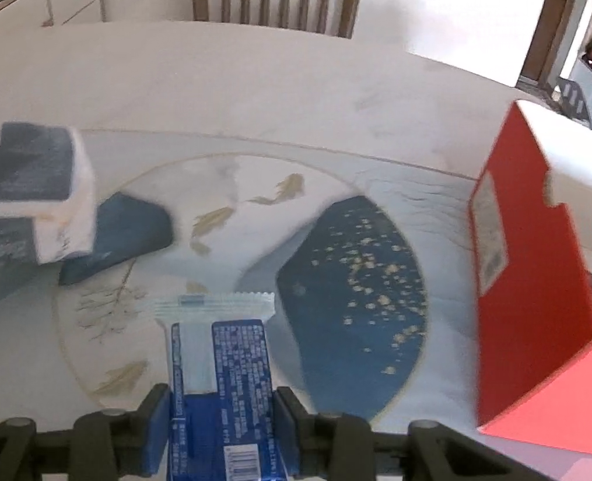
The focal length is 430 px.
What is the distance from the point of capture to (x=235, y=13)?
111.1 centimetres

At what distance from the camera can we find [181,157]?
1.139 ft

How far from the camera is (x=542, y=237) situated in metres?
0.214

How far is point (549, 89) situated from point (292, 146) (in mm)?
3106

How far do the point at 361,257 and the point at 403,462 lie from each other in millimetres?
222

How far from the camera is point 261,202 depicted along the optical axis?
32.2cm

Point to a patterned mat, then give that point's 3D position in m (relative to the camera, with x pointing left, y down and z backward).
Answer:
[351, 269], at (-0.037, 0.019, -0.290)

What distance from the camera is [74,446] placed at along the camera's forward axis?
0.219ft

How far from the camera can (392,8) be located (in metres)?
1.105

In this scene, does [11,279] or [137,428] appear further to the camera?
[11,279]

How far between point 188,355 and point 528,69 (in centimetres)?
334.3

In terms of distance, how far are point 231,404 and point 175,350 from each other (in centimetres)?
2.7

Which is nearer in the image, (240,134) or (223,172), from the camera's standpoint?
(223,172)

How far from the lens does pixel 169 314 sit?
0.478 ft

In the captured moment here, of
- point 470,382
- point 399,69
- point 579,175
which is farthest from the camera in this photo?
point 399,69

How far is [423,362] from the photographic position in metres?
0.249

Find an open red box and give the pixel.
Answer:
(526, 292)

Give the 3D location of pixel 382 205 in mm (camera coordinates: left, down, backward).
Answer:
(-68, -28, -339)

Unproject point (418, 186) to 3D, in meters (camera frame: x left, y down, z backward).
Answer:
(-0.106, -0.047, -0.364)
